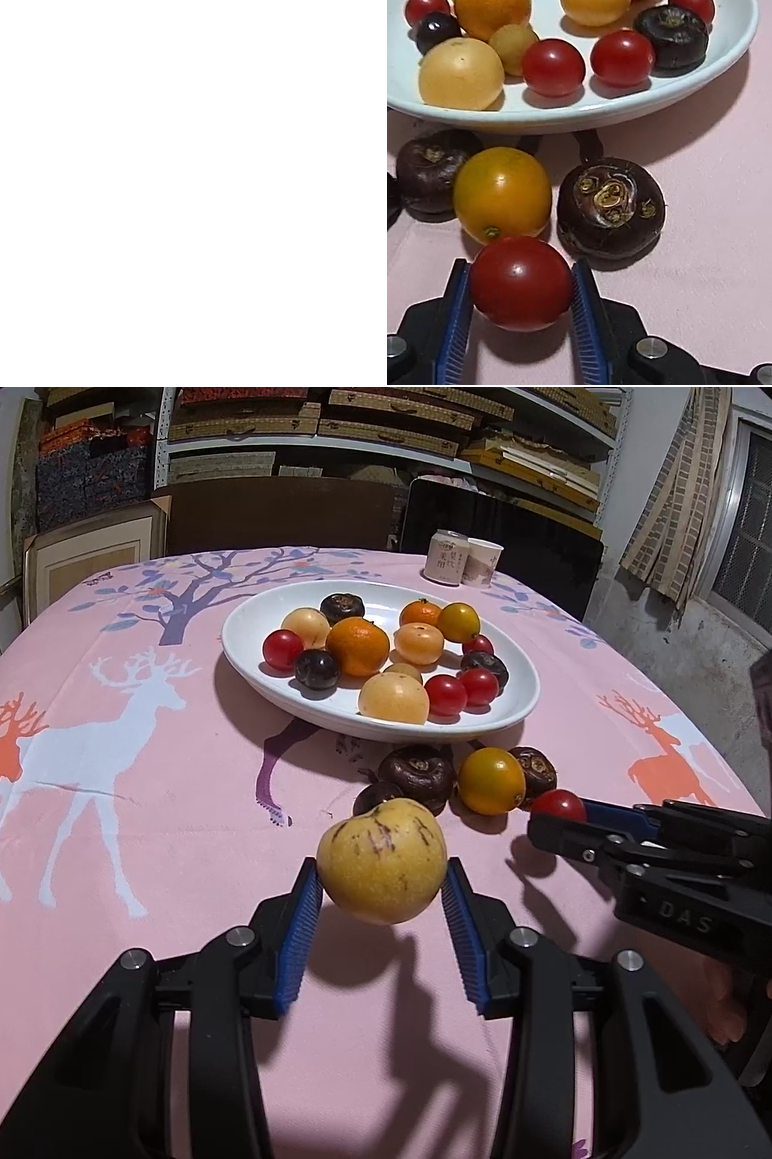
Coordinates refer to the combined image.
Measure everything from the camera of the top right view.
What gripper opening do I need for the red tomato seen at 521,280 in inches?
about 1.2 inches
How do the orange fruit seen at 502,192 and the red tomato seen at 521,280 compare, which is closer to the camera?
the red tomato
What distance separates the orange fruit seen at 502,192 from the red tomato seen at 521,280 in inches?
about 1.5 inches
